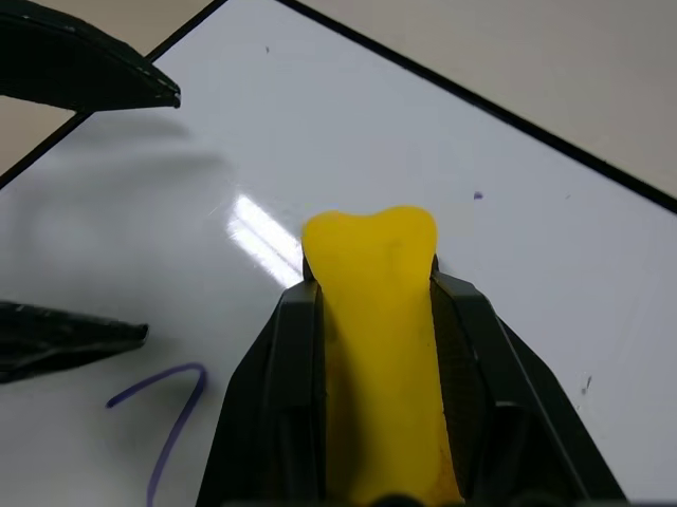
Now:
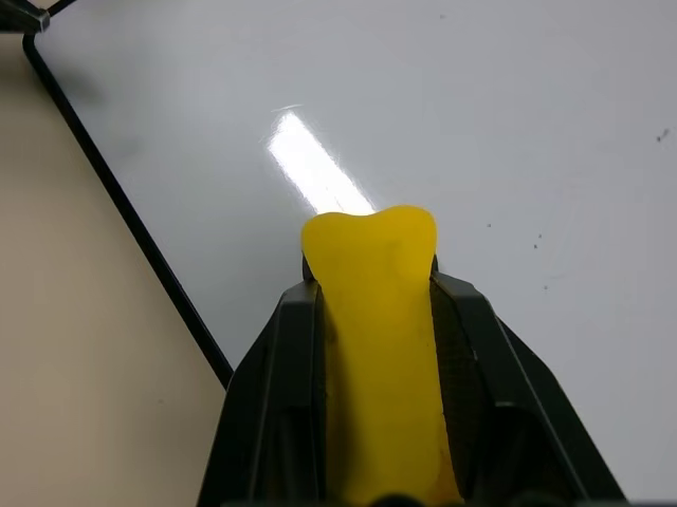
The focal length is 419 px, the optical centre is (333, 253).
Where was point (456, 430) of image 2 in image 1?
on the gripper
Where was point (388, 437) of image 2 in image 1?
moved
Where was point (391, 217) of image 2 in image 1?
moved
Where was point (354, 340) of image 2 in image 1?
moved
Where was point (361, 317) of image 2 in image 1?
moved
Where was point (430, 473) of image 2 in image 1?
moved
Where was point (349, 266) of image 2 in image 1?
moved
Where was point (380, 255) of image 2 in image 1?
moved
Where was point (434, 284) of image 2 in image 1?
on the gripper
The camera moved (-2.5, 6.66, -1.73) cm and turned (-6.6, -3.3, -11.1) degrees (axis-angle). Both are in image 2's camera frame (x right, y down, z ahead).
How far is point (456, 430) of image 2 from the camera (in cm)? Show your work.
Same point in image 1: it moves with the camera, so can't triangulate
Depth by eye ~ 7.4 cm
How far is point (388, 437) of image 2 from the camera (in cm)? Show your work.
Same point in image 1: it moved, so can't triangulate
Depth by eye ~ 8.4 cm
